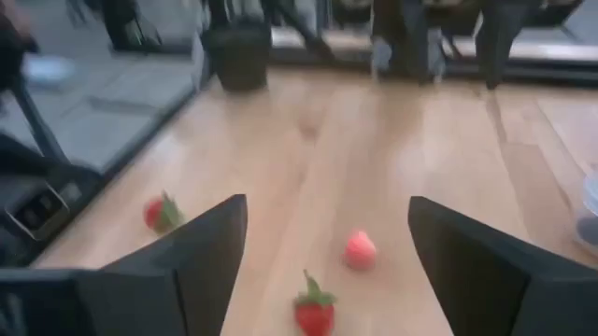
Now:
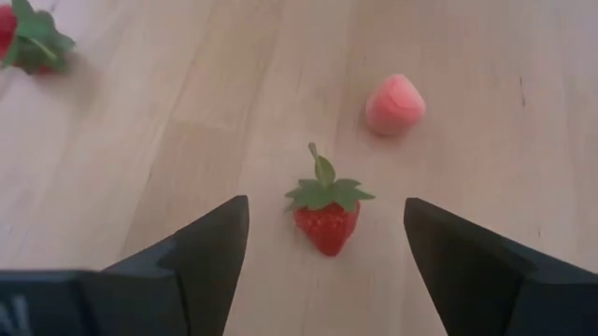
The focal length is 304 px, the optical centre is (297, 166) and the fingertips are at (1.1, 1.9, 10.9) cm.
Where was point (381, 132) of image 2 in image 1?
[353, 266]
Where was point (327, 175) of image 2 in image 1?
[313, 287]
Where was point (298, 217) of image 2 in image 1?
[295, 314]
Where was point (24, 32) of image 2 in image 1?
[164, 211]
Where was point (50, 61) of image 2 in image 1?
[170, 225]
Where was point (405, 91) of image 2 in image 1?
[362, 239]
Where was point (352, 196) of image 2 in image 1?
[328, 300]
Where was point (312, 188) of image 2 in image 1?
[304, 296]
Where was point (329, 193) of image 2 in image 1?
[312, 296]
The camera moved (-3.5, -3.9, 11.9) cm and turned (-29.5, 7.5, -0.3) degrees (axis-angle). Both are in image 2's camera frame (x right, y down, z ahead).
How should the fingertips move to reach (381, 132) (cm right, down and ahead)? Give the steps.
Match in image 1: (353, 266)
Lens distortion: small
Without the rotation = (353, 266) rotated by (29.5, -7.5, 0.3) degrees = (311, 105)
Parallax in x = 311 - 381 = -70 px
Pixels from centre = 311 - 297 = 14 px
Depth = (focal length × move right - pixels from centre × move ahead) / parallax = (304 × (-3.5) - 14 × 11.9) / (-70) = (-1064 - 166.6) / (-70) = -1230.6 / (-70) = 17.6 cm
Right of the camera = (x - centre x) × depth / focal length = (381 - 297) × 17.6 / 304 = 4.9 cm
Down from the camera = (y - centre y) × depth / focal length = (132 - 166) × 17.6 / 304 = -2.0 cm
From the fingertips = (right, down, depth) - fingertips = (4.9, -2.0, 17.6) - (1.1, 1.9, 10.9) = (3.8, -3.9, 6.7) cm
Is that point where the fingertips would close? no
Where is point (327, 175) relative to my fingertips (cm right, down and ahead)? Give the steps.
Match in image 1: (313, 287)
Lens distortion: small
Without the rotation = (313, 287) rotated by (29.5, -7.5, 0.3) degrees = (272, 124)
Parallax in x = 272 - 327 = -55 px
Pixels from centre = 272 - 297 = -25 px
Depth = (focal length × move right - pixels from centre × move ahead) / parallax = (304 × (-3.5) - (-25) × 11.9) / (-55) = (-1064 - (-297.5)) / (-55) = -766.5 / (-55) = 13.9 cm
Right of the camera = (x - centre x) × depth / focal length = (327 - 297) × 13.9 / 304 = 1.4 cm
Down from the camera = (y - centre y) × depth / focal length = (175 - 166) × 13.9 / 304 = 0.4 cm
From the fingertips = (right, down, depth) - fingertips = (1.4, 0.4, 13.9) - (1.1, 1.9, 10.9) = (0.3, -1.5, 3.0) cm
Is that point where the fingertips would close? no
